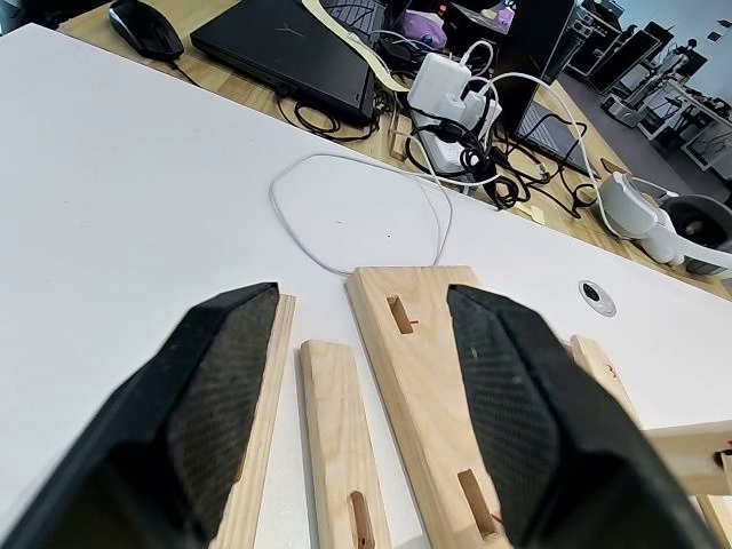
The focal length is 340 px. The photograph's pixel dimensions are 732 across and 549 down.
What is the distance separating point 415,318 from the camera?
0.943 ft

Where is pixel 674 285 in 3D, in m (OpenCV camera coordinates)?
(0.534, 0.005, 0.596)

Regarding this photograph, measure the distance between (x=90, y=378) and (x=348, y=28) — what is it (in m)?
0.74

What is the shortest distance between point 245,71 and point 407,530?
0.53m

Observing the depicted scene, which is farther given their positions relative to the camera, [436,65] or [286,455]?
[436,65]

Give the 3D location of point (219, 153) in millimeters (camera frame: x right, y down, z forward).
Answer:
(-144, -128, 346)

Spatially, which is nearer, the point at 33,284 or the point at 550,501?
the point at 550,501

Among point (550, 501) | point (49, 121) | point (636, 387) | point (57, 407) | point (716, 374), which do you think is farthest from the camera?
point (716, 374)

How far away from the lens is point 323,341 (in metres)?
0.24

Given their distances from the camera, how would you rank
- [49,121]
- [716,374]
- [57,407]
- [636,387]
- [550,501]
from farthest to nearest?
1. [716,374]
2. [636,387]
3. [49,121]
4. [57,407]
5. [550,501]

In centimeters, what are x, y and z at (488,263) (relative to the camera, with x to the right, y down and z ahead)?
(15.3, -2.4, 42.2)

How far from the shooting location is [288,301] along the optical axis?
0.27 m

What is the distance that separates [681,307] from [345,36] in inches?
28.91

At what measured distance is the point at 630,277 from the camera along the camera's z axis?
0.55m

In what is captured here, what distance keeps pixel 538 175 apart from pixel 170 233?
653mm

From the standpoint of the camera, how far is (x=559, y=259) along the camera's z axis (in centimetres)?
49.6

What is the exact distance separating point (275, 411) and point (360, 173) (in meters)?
0.31

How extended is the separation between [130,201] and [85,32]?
0.27 m

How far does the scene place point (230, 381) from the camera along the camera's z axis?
72mm

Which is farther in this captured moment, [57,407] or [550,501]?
[57,407]

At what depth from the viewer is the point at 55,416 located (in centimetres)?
18.2

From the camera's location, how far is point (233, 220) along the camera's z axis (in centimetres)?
30.5

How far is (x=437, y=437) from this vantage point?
23.0 centimetres
